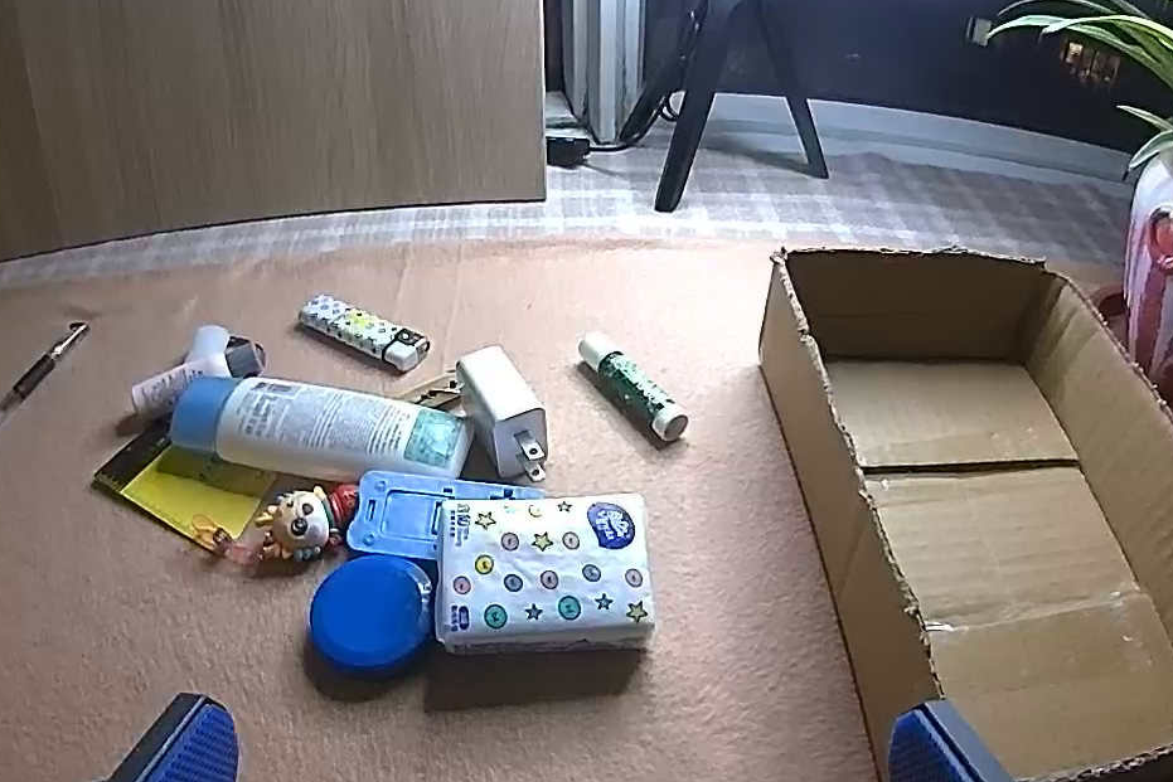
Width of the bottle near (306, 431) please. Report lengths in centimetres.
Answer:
Around 4.1 cm.
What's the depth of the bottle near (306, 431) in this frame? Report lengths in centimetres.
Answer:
Around 32.8 cm.
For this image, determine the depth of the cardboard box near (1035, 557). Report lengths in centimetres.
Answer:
Around 29.7 cm.
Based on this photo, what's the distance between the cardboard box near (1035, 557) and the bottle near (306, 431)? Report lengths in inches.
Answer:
Around 12.9 in.
